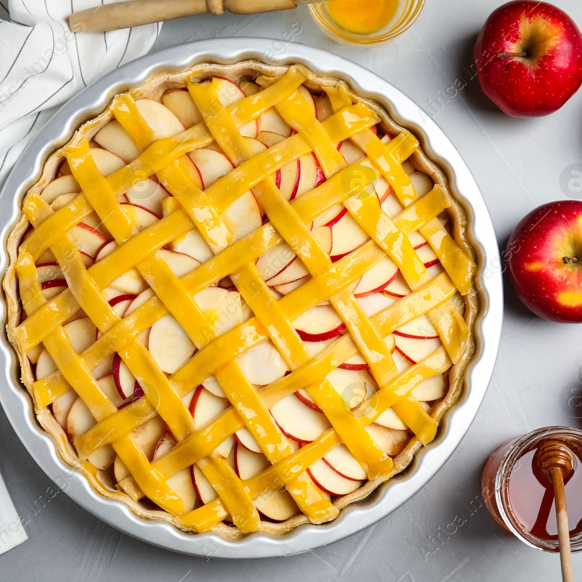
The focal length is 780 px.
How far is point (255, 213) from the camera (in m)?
0.406
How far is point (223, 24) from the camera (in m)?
0.500
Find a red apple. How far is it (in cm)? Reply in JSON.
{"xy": [573, 261], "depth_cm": 45.2}
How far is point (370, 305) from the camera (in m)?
0.408
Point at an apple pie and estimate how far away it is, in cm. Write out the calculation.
Pixel: (241, 298)
Opposite edges: (147, 519), (335, 78)
Span in the image = sqrt((335 - 147)^2 + (519 - 78)^2) = 479 px
Actual span: about 25.1 cm
Depth = focal length * actual span / span in the image = 780 * 25.1 / 479 = 40.9 cm
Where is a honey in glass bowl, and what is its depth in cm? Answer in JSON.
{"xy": [536, 491], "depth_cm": 45.6}
